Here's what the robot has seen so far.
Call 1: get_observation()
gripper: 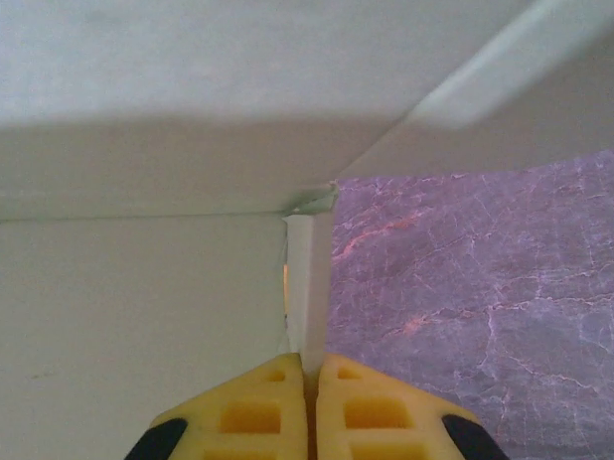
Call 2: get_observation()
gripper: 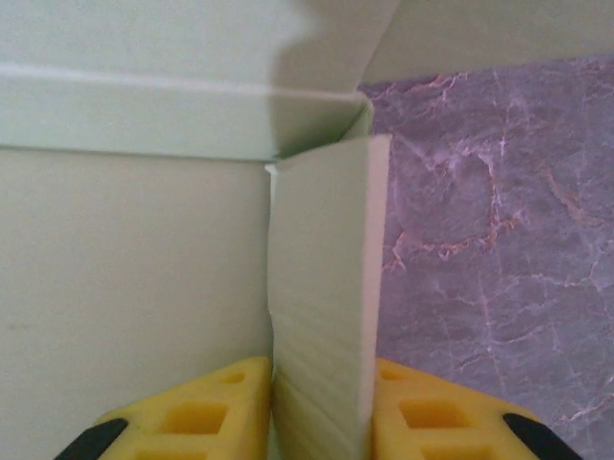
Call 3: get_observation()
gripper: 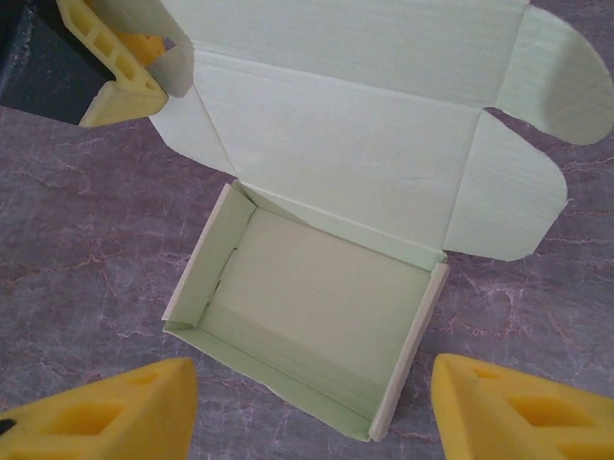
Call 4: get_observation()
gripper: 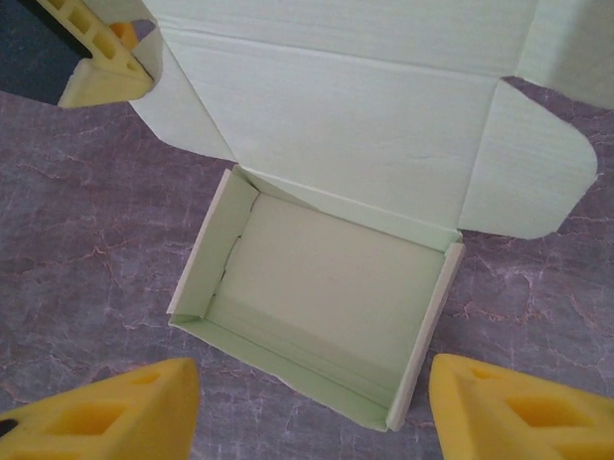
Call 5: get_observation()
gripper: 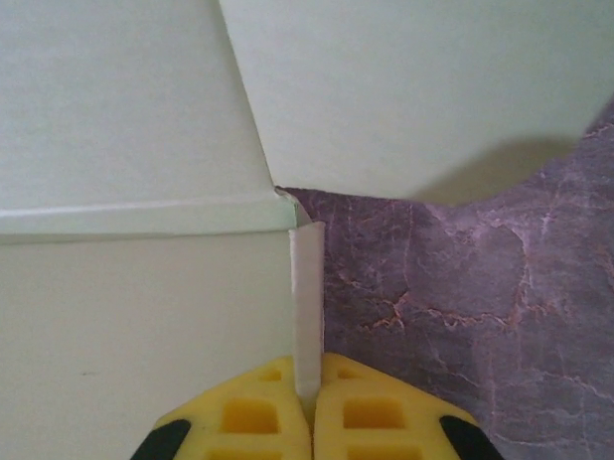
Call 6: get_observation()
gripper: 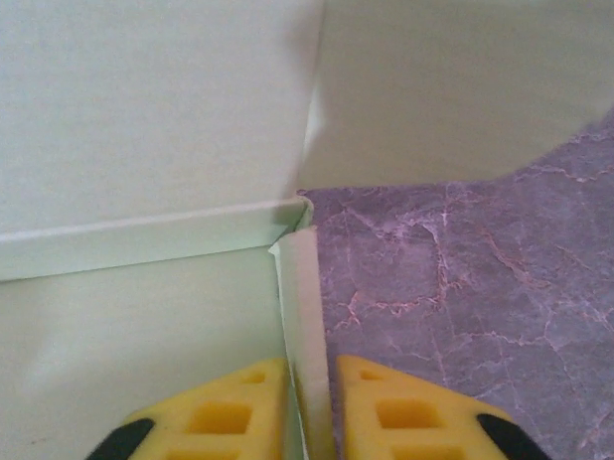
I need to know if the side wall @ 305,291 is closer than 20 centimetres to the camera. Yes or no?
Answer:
Yes
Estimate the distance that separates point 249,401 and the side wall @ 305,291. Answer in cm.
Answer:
2.4 centimetres
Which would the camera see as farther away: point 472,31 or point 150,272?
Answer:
Point 472,31
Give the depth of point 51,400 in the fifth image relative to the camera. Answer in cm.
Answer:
12.6 centimetres
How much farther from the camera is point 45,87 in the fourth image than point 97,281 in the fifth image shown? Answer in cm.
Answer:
3.7 centimetres
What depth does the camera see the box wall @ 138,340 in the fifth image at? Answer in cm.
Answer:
12.1 centimetres
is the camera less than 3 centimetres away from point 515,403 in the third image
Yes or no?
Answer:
No
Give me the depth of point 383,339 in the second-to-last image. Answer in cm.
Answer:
11.0 centimetres
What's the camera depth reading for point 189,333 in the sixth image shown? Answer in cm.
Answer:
10.8 centimetres
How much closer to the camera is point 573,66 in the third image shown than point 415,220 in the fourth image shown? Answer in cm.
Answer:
11.5 centimetres
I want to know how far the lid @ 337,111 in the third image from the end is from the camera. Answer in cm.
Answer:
15.4 centimetres
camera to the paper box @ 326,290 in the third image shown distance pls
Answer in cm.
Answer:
26.5 centimetres
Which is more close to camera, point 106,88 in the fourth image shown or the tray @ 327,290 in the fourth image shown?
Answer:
Point 106,88 in the fourth image shown
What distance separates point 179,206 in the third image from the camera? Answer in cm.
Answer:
32.0 centimetres
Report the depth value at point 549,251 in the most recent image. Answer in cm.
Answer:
13.8 centimetres
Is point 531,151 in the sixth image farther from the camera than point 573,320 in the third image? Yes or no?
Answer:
No
